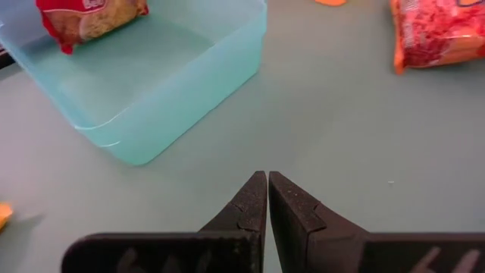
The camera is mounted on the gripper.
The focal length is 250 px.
Hit the orange-red packet at <439, 31> sideways toward the farthest side edge of the frame. Which way is that, left or right?

Left.

Pushing the orange-red packet at <439, 31> rightward: does that bring it nearer the image centre?

No.

